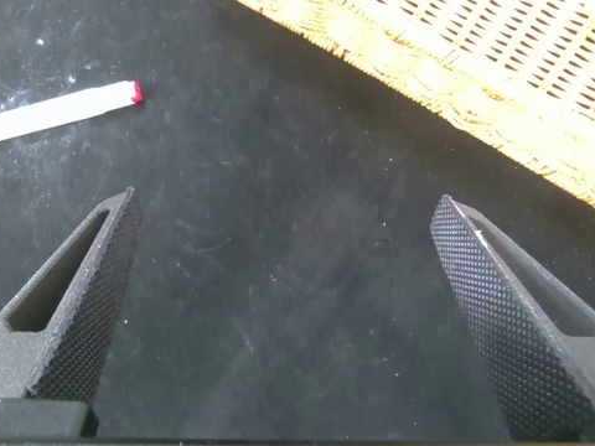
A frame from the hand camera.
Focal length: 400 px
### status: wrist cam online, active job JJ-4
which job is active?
Job JJ-4

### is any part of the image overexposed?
Yes, the top right is very bright and looks partly washed out.

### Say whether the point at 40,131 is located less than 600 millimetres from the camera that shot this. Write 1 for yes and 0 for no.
1

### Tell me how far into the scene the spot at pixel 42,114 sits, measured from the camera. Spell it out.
two hundred sixty-nine millimetres

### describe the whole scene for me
Two dark textured gripper fingers are open over a dark, scuffed surface. A thin white stick-like item with a red tip is at the upper left, and part of a pale yellow woven item is at the upper right. Nothing is held between the fingers.

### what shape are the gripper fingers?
They're tapered wedges, narrowing toward the tips, with a hollow opening in each.

